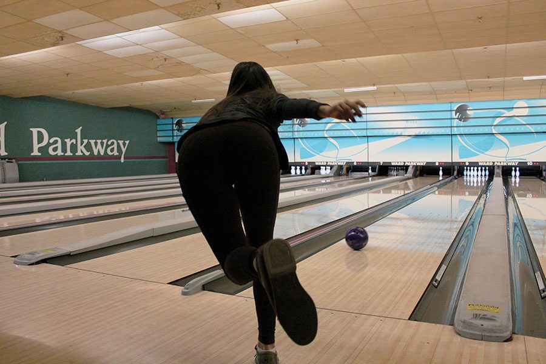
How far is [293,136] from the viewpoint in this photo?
13.0m

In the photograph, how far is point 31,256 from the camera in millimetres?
2896

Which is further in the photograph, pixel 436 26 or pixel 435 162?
pixel 435 162

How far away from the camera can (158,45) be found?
6191 mm

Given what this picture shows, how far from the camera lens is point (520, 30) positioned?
5410 millimetres

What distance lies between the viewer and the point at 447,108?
36.9 ft

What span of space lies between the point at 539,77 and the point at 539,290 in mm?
7697

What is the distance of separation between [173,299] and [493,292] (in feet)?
4.69

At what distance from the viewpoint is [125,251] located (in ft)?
10.6

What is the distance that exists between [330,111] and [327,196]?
231 inches

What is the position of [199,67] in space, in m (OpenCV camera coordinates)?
(-1.23, -1.90, 7.50)

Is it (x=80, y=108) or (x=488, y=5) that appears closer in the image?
(x=488, y=5)

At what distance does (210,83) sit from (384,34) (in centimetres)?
446

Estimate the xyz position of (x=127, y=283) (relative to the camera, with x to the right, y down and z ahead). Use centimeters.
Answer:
(-78, 54, 241)

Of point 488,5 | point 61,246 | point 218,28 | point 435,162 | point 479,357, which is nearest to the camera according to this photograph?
point 479,357

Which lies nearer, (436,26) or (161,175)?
(436,26)

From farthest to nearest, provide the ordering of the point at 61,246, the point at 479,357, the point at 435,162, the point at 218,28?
the point at 435,162 > the point at 218,28 > the point at 61,246 > the point at 479,357

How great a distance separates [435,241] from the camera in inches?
139

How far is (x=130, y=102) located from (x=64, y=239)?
875 cm

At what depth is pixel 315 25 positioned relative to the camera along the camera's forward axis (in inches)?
213

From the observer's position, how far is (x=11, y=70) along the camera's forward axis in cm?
755

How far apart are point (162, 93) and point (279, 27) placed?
570 cm

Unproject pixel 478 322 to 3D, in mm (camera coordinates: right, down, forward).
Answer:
(764, 521, 1671)
